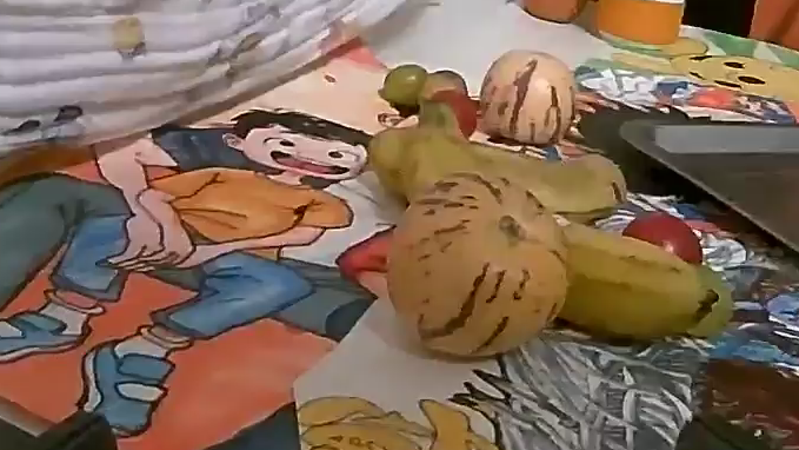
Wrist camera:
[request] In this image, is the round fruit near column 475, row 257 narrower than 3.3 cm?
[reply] No
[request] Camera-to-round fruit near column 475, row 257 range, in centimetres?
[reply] Roughly 23.2 cm
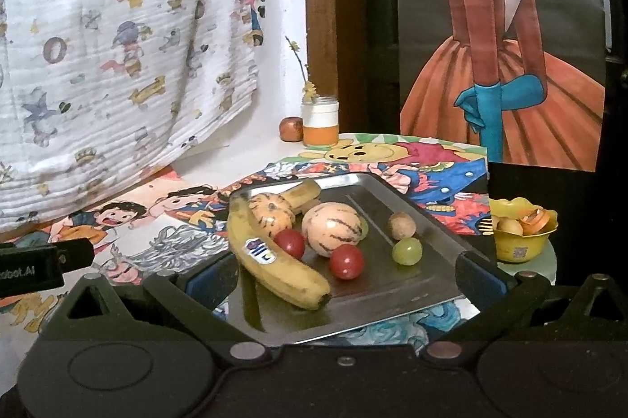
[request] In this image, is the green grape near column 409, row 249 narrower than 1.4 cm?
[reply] No
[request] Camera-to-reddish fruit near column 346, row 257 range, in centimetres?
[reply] Roughly 26.3 cm
